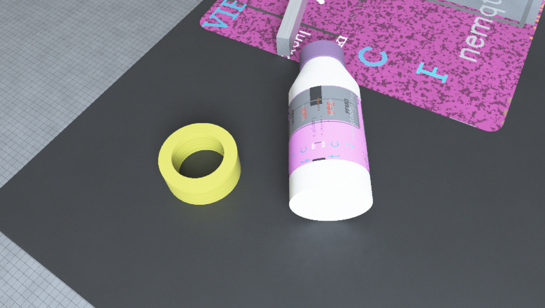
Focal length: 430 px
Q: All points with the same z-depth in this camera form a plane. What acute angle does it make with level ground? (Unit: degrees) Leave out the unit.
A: 32
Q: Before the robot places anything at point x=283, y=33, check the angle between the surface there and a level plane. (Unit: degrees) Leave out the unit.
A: 0
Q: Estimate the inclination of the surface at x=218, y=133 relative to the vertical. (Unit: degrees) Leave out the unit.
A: 89
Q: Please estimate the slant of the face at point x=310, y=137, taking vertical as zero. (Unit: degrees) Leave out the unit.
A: 62
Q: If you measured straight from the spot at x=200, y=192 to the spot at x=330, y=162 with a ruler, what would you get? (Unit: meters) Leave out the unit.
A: 0.079
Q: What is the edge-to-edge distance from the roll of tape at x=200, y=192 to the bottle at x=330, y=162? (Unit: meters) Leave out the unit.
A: 0.031
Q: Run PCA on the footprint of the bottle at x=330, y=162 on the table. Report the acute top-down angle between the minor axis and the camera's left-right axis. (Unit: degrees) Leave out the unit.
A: 6
